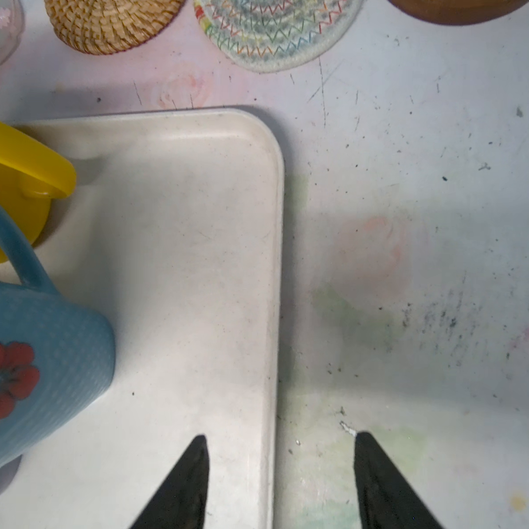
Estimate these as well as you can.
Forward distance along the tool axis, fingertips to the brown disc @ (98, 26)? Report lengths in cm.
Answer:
18.5
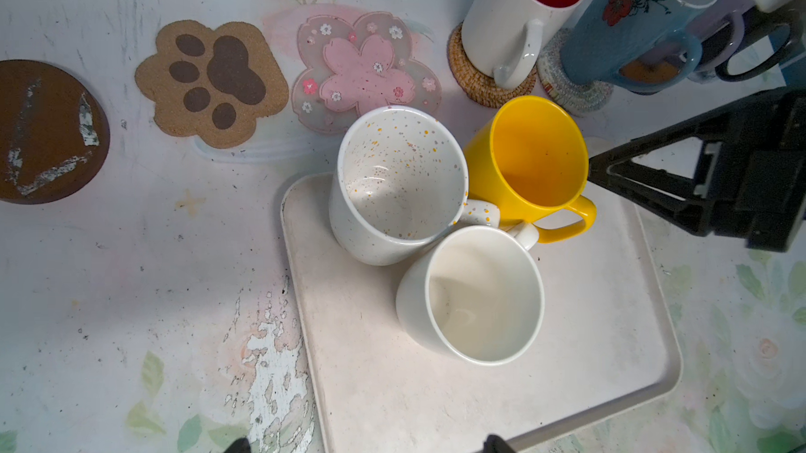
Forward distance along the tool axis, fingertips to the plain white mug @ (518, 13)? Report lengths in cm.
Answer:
26.5
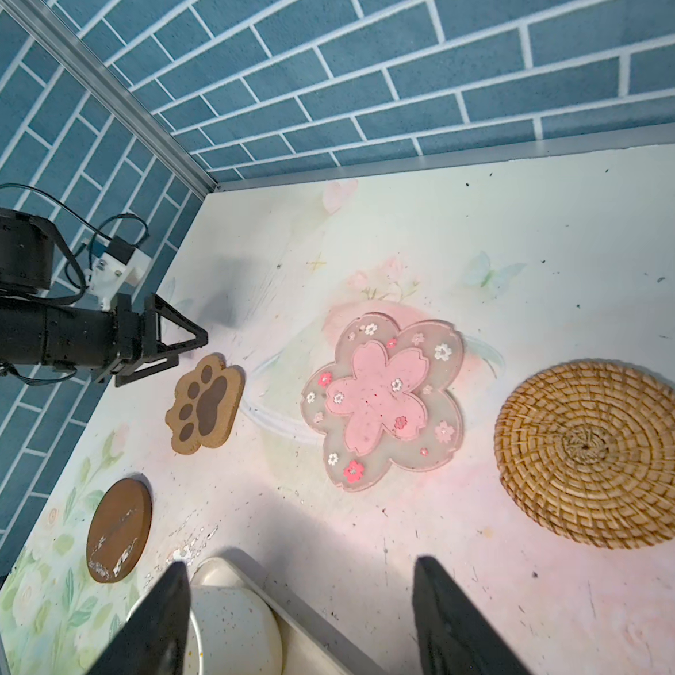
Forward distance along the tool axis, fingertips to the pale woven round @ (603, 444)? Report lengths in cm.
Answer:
13.1
